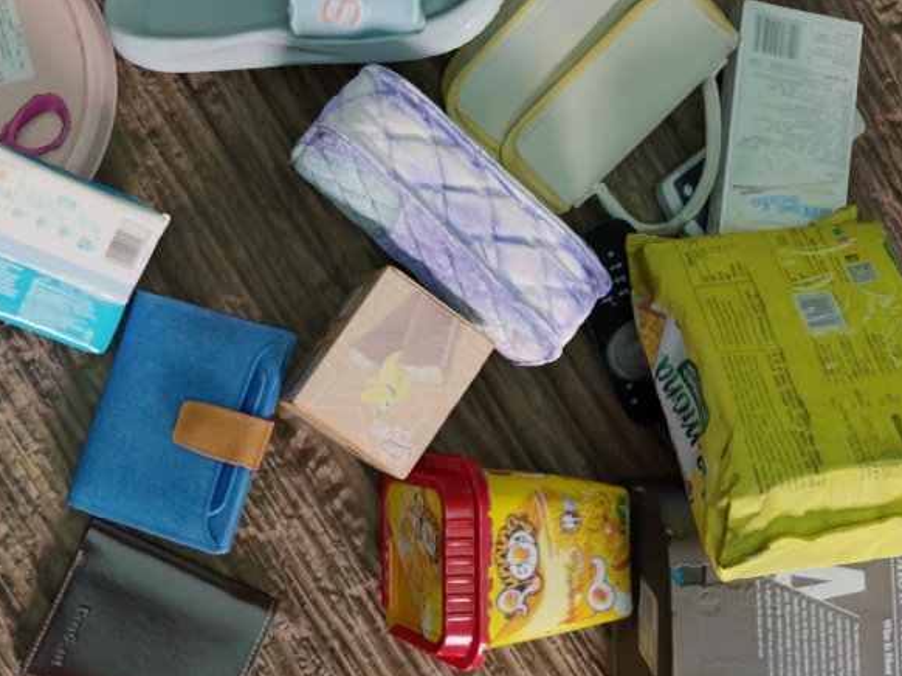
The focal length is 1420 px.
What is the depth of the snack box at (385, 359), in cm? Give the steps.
Edges: (436, 296), (336, 445)
True size ≈ 10.4 cm
Apparent size = √((436 − 336)² + (445 − 296)²) = 179 px
Distance = focal length × true size / apparent size = 1420 × 10.4 / 179 = 82.5 cm
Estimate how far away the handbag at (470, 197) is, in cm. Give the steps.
Edges: (328, 103), (577, 332)
True size ≈ 19.6 cm
Apparent size = √((577 − 328)² + (332 − 103)²) = 338 px
Distance = focal length × true size / apparent size = 1420 × 19.6 / 338 = 82.3 cm
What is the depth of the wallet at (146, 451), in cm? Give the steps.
Edges: (215, 311), (145, 533)
True size ≈ 13.4 cm
Apparent size = √((215 − 145)² + (533 − 311)²) = 233 px
Distance = focal length × true size / apparent size = 1420 × 13.4 / 233 = 81.7 cm
